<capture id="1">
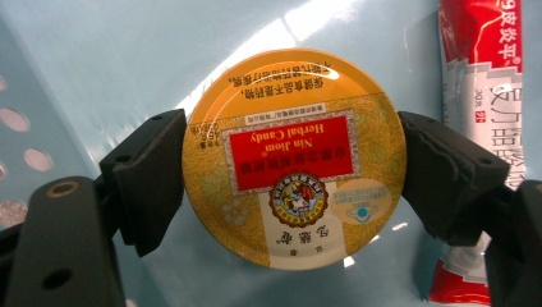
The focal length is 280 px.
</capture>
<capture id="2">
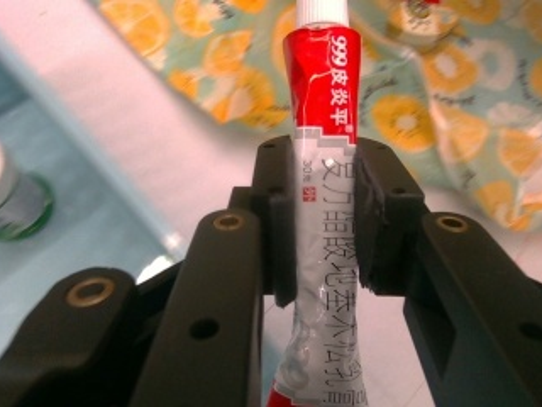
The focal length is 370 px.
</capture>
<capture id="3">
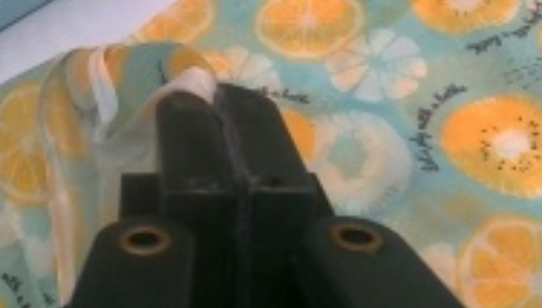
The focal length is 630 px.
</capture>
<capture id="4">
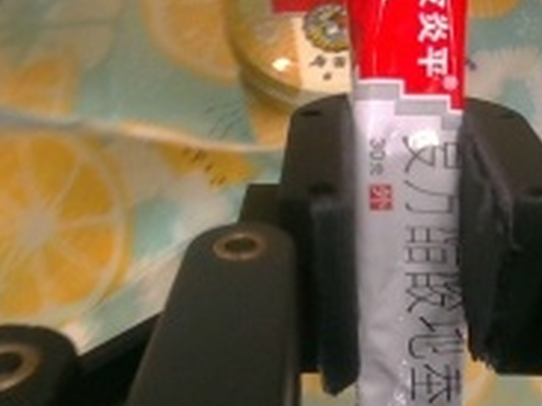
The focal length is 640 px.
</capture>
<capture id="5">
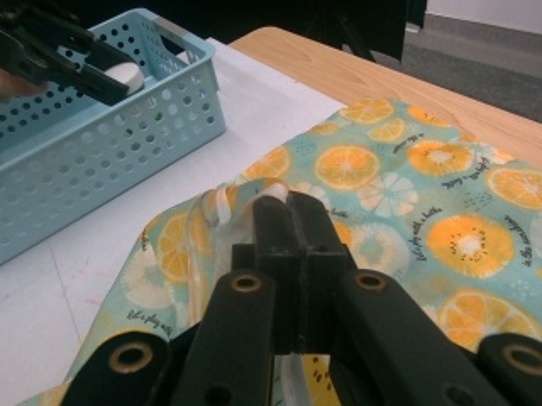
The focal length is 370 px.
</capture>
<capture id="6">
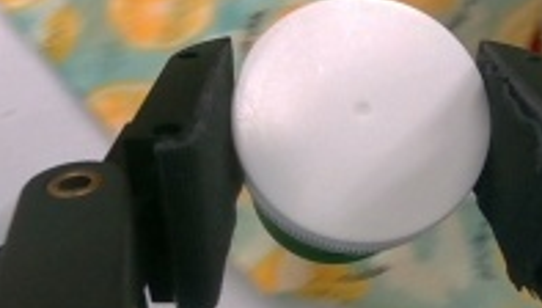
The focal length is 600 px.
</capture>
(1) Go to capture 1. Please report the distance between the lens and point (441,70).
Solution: about 105 millimeters
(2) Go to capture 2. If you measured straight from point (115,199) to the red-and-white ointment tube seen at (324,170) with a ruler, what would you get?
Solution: about 157 millimeters
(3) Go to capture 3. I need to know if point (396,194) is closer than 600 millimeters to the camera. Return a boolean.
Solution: true
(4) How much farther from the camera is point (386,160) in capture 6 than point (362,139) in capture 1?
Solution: 22 millimeters
